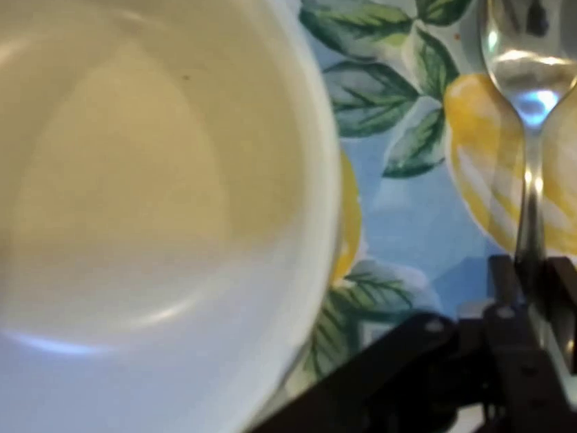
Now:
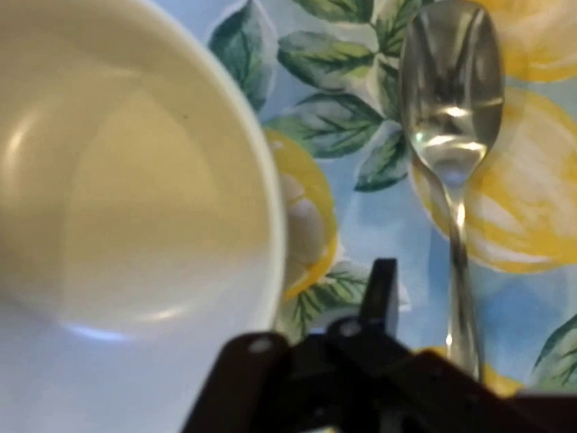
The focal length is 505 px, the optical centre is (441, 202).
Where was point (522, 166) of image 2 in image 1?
[573, 154]
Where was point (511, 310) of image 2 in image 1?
hidden
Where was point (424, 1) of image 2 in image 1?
out of view
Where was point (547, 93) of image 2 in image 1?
out of view
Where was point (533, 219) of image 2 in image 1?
out of view
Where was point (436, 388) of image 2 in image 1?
on the gripper
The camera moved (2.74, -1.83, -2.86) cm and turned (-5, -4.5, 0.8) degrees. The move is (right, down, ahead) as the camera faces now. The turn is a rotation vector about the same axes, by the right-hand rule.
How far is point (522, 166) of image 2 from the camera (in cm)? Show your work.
In image 1: (573, 154)
Lens distortion: small
With the camera's turn undone = (573, 154) rotated by (5, 4.5, -0.8) degrees = (617, 105)
Disparity in x = 617 - 522 = 95 px
Pixels from centre = 617 - 441 = 176 px
Depth = (focal length × move right - pixels from centre × move ahead) / disparity = (505 × 2.74 - 176 × (-2.86)) / 95 = (1383.7 - (-503.36)) / 95 = 1887.06 / 95 = 19.9 cm
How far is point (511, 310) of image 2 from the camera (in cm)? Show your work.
In image 1: hidden, so can't triangulate
Depth by eye ≈ 20.8 cm
